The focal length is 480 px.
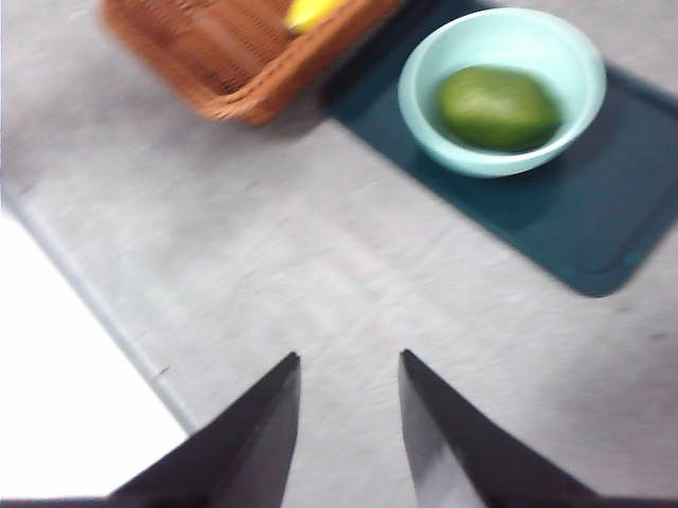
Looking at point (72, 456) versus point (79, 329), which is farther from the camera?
point (79, 329)

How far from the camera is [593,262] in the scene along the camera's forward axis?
0.310 m

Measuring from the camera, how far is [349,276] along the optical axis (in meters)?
0.341

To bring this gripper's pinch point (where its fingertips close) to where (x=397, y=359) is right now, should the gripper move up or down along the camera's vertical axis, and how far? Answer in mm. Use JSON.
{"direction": "down", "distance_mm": 41}

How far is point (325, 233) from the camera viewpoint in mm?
356

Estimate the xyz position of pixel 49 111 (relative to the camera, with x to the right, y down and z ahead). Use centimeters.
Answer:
(-28.1, -13.3, 45.2)

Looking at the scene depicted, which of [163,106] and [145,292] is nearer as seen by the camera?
[145,292]

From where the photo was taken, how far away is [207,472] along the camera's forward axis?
0.071 m

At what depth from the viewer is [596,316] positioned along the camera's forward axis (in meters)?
0.302

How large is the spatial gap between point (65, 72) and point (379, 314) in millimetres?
394

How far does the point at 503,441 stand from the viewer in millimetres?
78

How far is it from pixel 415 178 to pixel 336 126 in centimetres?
8.2

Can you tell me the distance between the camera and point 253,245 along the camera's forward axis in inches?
14.32

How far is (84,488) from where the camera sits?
0.322 m

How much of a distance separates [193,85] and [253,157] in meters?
0.070

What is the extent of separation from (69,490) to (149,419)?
70 millimetres

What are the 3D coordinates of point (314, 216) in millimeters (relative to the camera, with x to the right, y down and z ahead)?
(-25, -28, 363)

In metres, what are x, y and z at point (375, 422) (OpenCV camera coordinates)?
(0.018, 0.108, 0.304)

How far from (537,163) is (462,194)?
59 millimetres

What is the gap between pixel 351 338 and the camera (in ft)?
1.067

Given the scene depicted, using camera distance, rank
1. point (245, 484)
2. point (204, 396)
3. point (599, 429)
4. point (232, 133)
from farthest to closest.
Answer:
1. point (232, 133)
2. point (204, 396)
3. point (599, 429)
4. point (245, 484)

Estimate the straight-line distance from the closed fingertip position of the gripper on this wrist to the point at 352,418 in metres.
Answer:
0.200

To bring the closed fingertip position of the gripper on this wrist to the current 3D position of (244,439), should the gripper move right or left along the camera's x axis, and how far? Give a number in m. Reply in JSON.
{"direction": "left", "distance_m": 0.018}

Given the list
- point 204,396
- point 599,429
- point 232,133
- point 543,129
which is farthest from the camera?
point 232,133

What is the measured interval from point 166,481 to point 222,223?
0.319 m

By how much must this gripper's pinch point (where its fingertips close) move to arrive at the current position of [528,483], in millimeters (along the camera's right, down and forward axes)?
(25, 3, -55)

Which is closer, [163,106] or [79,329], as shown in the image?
[79,329]
